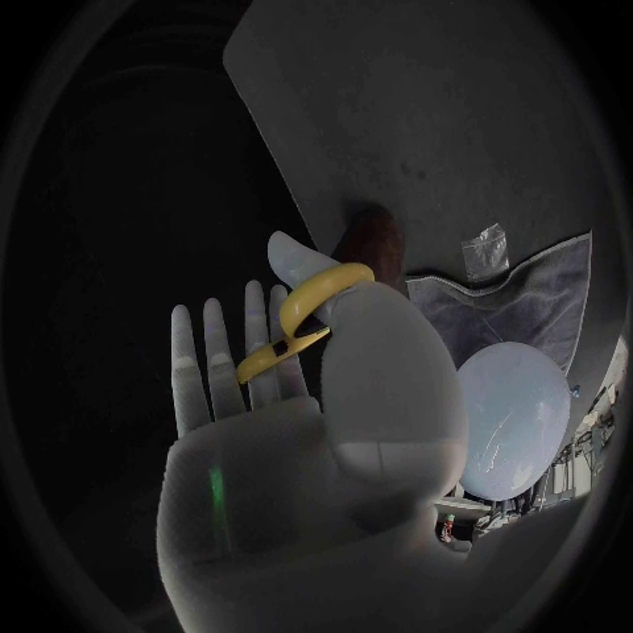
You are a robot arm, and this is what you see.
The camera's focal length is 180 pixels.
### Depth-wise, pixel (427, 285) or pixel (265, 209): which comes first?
Pixel (427, 285).

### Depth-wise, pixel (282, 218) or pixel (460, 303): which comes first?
Pixel (460, 303).

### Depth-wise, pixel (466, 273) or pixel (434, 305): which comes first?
Pixel (466, 273).

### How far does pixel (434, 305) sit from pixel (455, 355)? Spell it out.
Ten centimetres.

